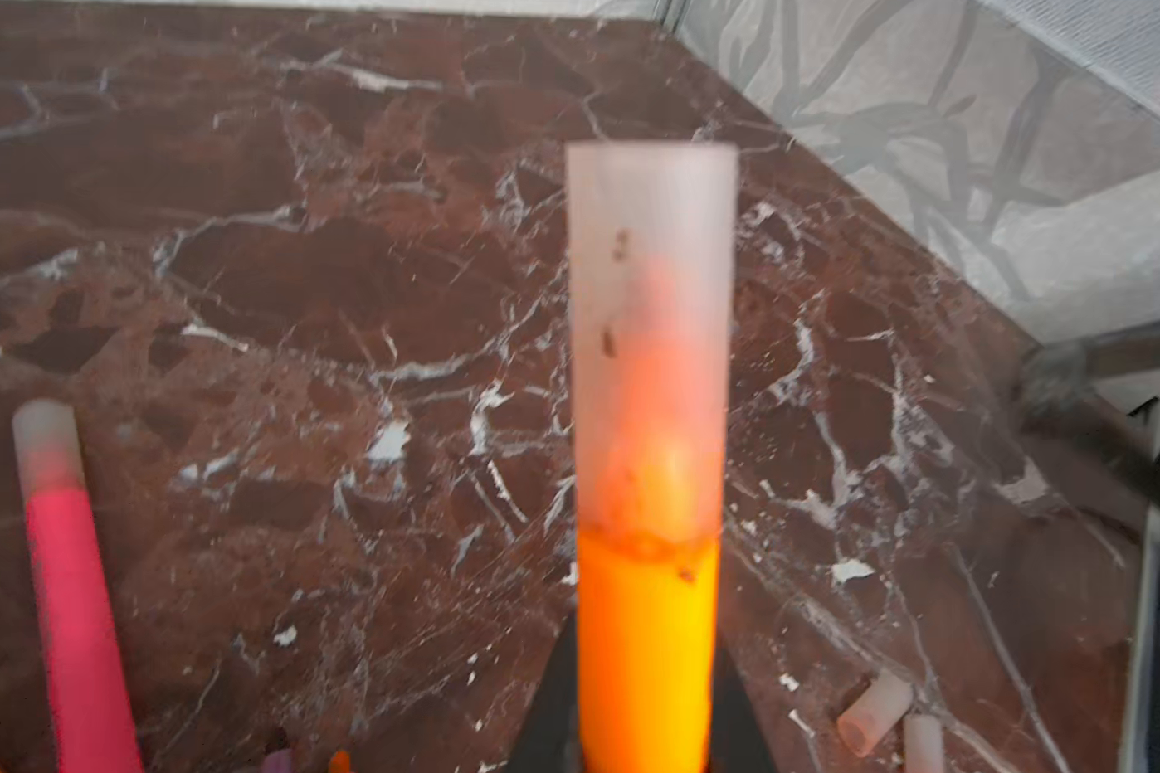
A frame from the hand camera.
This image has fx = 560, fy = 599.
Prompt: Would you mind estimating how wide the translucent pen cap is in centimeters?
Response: 1.5 centimeters

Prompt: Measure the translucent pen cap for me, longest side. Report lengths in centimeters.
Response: 3.3 centimeters

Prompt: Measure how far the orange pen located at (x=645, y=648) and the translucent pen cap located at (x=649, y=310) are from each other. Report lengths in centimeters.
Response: 3.2 centimeters

